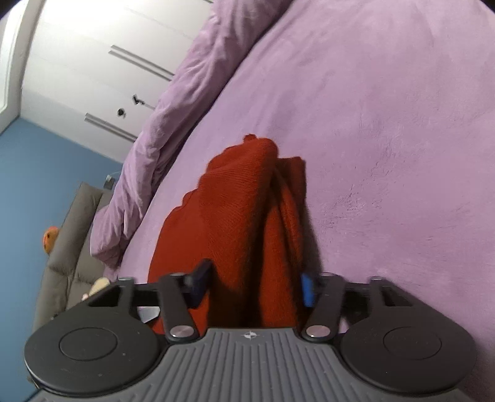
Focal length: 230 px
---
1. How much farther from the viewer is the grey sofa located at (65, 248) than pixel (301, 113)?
~1.053 metres.
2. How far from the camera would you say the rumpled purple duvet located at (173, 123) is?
~0.684 metres.
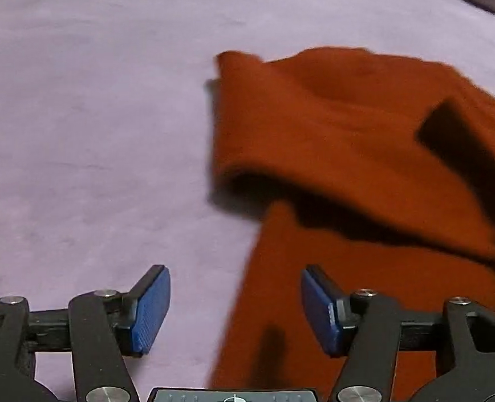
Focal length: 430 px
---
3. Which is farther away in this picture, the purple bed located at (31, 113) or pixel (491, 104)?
Pixel (491, 104).
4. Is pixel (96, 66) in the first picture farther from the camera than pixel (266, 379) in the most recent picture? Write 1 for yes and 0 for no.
1
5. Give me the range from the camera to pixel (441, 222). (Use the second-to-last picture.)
~0.078 metres.
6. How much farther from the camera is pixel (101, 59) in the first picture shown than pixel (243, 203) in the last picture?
1.126 metres.
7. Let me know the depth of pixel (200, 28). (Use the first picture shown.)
~1.359 metres.
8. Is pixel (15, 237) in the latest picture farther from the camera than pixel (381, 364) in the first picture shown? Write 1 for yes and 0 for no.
1
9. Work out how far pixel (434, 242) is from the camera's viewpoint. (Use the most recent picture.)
~0.223 metres.
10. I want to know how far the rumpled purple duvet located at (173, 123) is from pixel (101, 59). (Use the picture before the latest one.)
~1.613 metres.
